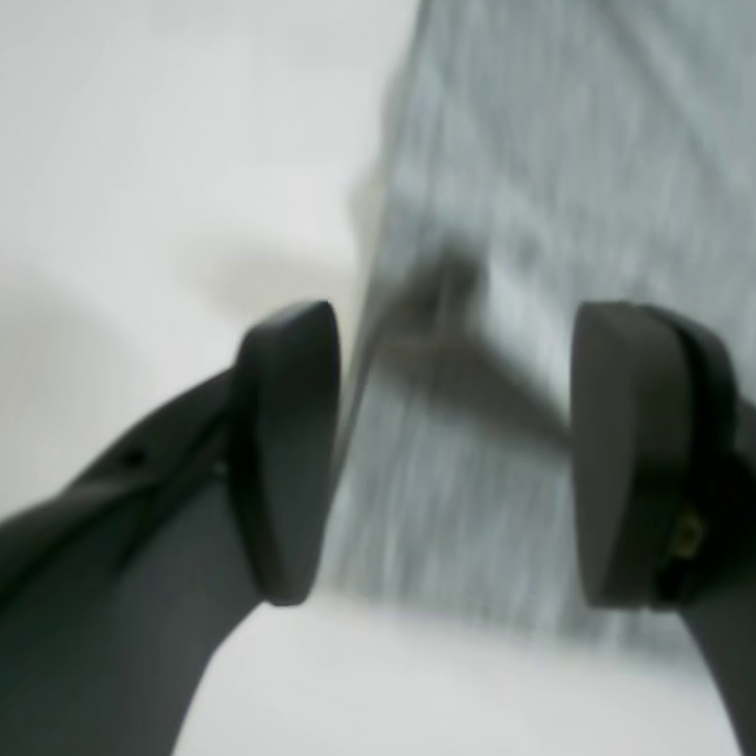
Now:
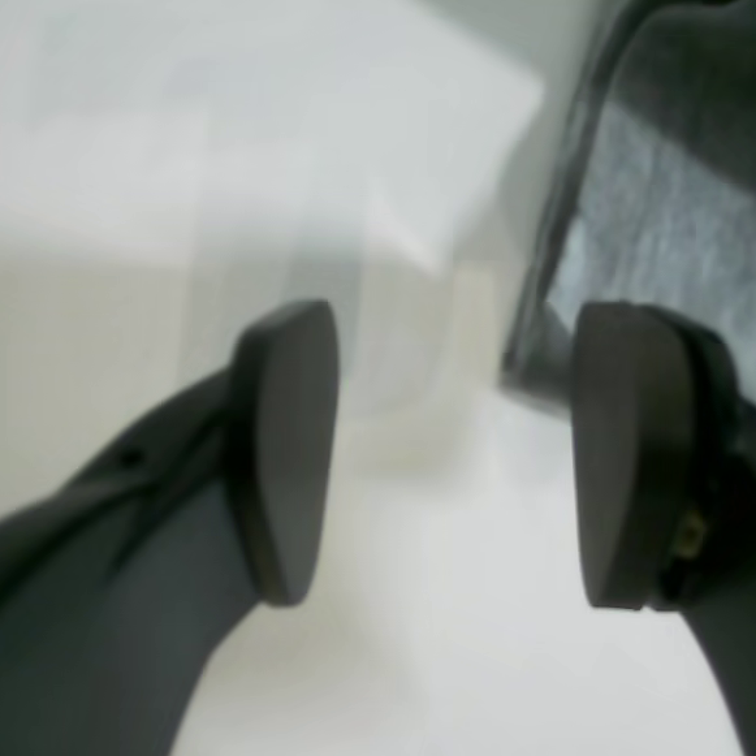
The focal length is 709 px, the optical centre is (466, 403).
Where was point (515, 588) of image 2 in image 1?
[334, 738]
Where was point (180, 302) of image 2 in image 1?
hidden
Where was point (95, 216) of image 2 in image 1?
[5, 489]
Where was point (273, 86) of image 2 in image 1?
[139, 375]
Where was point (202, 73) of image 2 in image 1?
[85, 372]
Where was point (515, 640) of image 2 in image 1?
out of view
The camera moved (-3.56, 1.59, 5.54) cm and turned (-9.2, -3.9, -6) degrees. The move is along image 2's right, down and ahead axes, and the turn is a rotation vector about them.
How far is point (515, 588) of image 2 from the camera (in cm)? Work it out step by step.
In image 1: (334, 738)
Lens distortion: small
Without the rotation = (334, 738) rotated by (9.2, 3.9, 6) degrees = (363, 593)
Parallax in x = 363 - 515 = -152 px
Pixels from centre = 363 - 466 = -103 px
Depth = (focal length · move right - pixels from centre · move ahead) / parallax = (709 · (-3.56) - (-103) · 5.54) / (-152) = (-2524.04 - (-570.62)) / (-152) = -1953.42 / (-152) = 12.9 cm
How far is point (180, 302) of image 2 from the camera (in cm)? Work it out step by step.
In image 1: hidden, so can't triangulate
Depth by eye ≈ 13.2 cm
